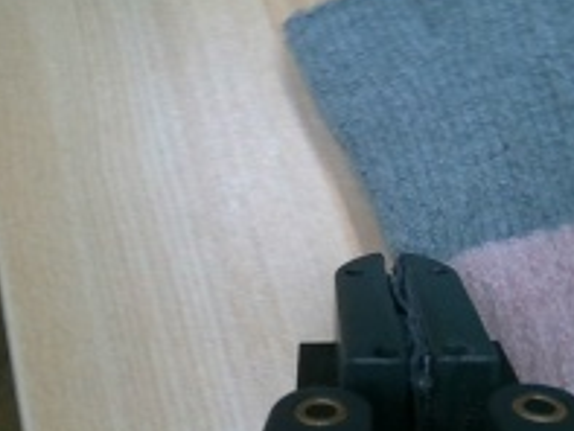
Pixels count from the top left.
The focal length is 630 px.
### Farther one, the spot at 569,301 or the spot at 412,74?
The spot at 412,74.

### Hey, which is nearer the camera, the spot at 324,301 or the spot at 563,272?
The spot at 563,272.

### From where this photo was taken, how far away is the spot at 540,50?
Approx. 106mm.

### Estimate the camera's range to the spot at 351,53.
Approx. 134mm.

